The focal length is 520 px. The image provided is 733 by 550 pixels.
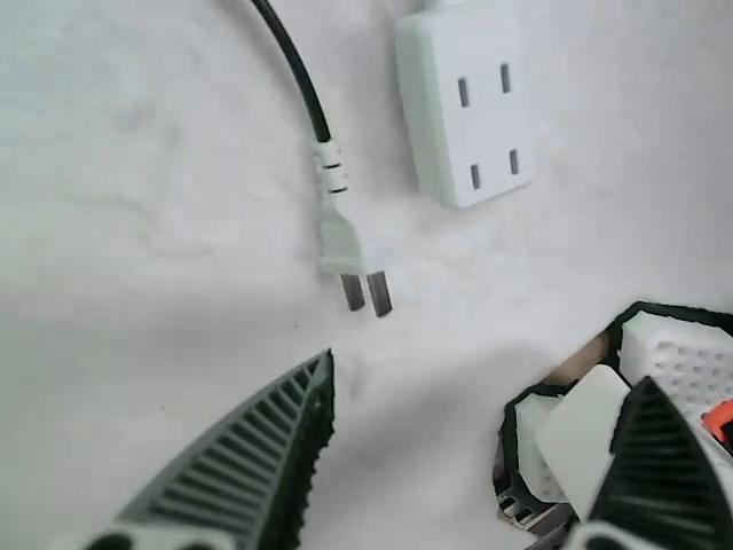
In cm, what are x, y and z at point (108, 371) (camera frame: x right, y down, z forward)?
(-8.6, 3.2, 17.4)

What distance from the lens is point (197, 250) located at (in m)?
0.160

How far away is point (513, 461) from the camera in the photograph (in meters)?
0.235

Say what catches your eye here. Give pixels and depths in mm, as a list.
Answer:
- white two-prong plug [341,241]: 161 mm
- white rectangular outlet block [464,96]: 136 mm

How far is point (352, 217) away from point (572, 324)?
10.5 cm

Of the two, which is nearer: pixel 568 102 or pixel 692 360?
pixel 568 102

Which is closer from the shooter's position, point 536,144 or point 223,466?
point 223,466

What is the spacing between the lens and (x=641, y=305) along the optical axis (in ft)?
0.683

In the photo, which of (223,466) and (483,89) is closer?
(223,466)

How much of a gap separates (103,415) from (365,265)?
0.108 meters

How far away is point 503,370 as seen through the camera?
0.212m

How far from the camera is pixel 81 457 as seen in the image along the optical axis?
0.189 m

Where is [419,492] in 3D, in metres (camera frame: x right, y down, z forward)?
(0.025, 0.100, 0.239)

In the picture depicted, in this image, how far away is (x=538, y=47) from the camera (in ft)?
0.496

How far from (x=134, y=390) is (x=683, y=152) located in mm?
206

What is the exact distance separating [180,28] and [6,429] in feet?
0.476

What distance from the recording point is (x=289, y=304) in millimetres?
175

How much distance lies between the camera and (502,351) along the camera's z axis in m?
0.206
